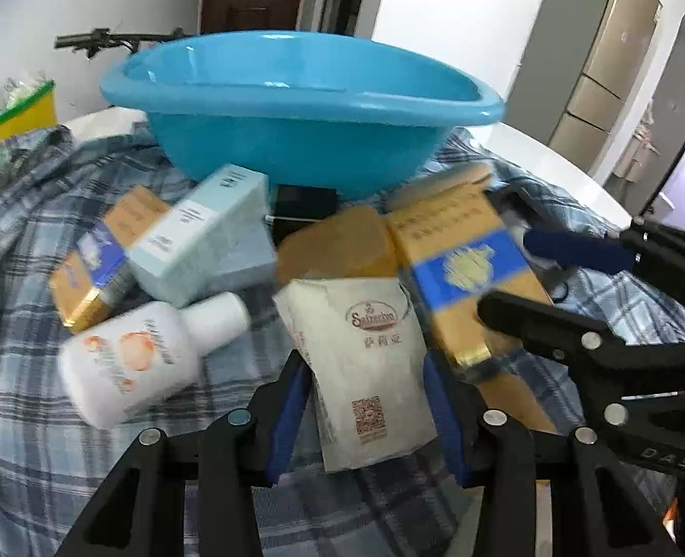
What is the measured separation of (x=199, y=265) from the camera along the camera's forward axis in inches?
5.37

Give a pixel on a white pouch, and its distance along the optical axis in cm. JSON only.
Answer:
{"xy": [364, 355], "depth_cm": 11.6}

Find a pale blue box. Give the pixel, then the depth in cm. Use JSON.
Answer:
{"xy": [205, 242], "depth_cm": 13.4}

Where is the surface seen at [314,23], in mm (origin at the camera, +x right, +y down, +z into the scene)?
(-339, -2506, 2359)

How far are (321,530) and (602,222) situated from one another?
45.7 centimetres

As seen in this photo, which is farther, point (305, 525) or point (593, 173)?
point (593, 173)

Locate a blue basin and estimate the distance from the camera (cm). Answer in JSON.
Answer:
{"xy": [298, 99], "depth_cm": 11.3}

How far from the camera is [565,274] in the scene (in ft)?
0.449

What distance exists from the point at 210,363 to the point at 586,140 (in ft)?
6.774

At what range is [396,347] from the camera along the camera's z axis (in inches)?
4.80

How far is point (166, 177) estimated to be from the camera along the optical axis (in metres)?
0.232

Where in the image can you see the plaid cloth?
(36, 289)

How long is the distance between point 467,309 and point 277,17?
4261mm

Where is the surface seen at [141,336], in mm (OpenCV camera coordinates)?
(-78, 22, 102)

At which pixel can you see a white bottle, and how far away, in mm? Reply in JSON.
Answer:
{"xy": [134, 355], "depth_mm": 97}

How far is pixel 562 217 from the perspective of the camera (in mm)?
249

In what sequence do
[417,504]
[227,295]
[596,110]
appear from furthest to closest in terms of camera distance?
1. [596,110]
2. [227,295]
3. [417,504]

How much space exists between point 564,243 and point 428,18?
1652 mm

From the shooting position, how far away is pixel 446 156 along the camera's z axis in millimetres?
319

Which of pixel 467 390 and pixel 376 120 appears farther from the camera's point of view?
pixel 376 120

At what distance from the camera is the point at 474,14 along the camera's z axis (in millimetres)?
1107

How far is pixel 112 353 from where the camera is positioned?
0.092 metres

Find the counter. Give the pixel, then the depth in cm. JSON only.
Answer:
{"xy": [549, 160], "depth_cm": 43.1}
